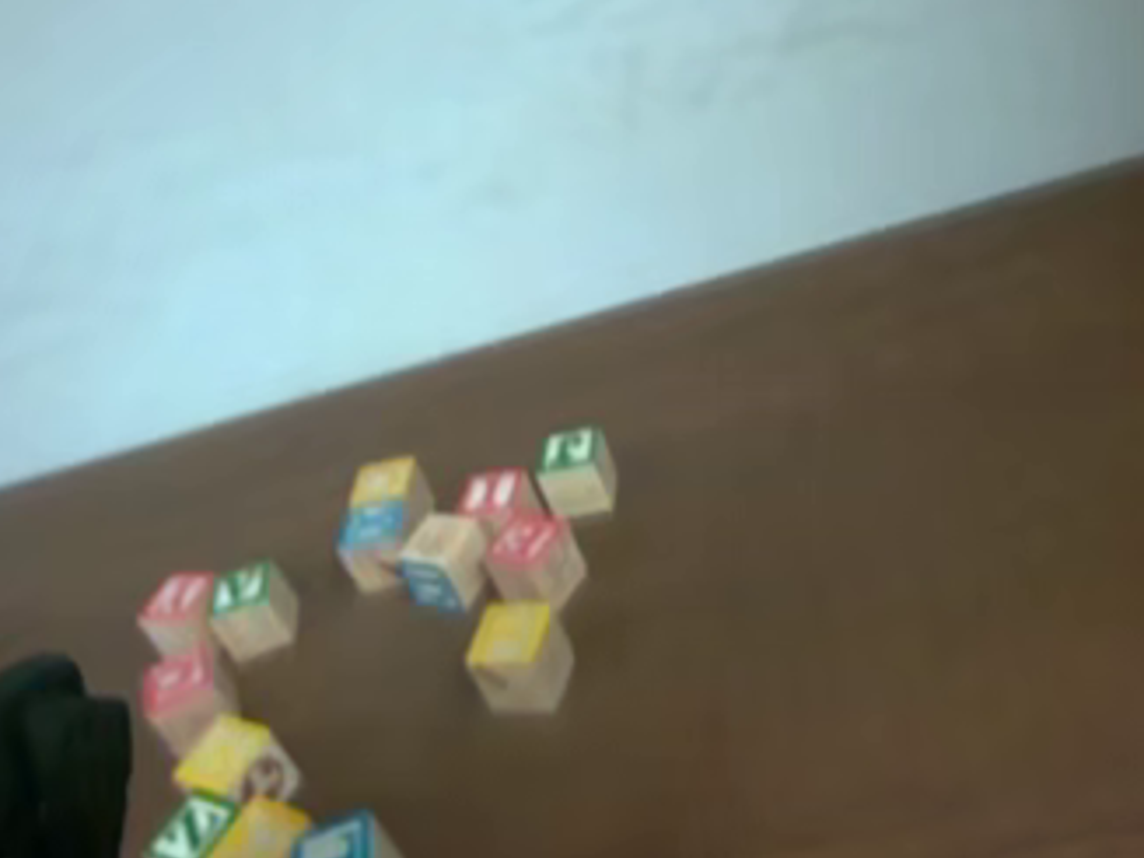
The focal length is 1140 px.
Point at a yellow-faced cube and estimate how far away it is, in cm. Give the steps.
Position in the image: (516, 656)
Endpoints: (519, 604), (519, 712)
Span in pixels = 712 - 604 = 108 px
Physical span ≈ 4.4 cm
Depth = focal length × physical span / span in pixels = 1140 × 4.4 / 108 = 46.4 cm
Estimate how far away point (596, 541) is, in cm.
54.5
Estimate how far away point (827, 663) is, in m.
0.447
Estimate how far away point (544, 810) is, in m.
0.427
